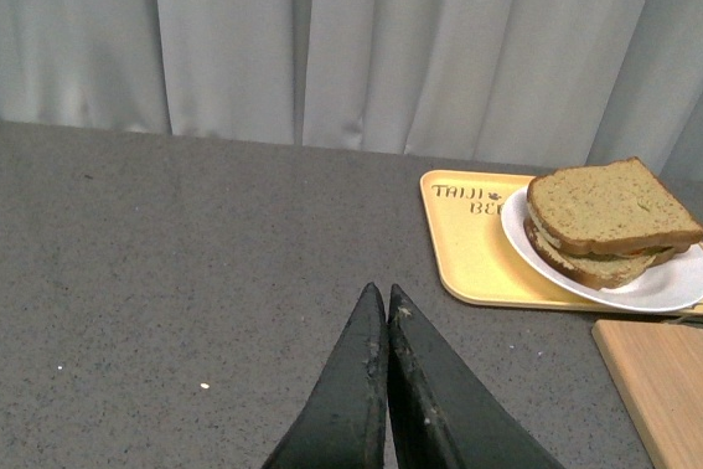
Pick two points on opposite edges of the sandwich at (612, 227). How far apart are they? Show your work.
Real size ≈ 12.5 cm
Edge pixels: (579, 166), (639, 275)
Size in pixels = √((639 − 579)² + (275 − 166)²) = 124 px
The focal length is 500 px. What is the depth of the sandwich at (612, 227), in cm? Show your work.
Depth = focal length × real size ÷ size in pixels = 500 × 12.5 ÷ 124 = 50.4 cm
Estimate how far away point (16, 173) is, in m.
0.60
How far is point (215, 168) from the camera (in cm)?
63.9
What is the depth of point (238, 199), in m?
0.59
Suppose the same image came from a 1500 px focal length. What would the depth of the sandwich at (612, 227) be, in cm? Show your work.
Depth = focal length × real size ÷ size in pixels = 1500 × 12.5 ÷ 124 = 151.2 cm
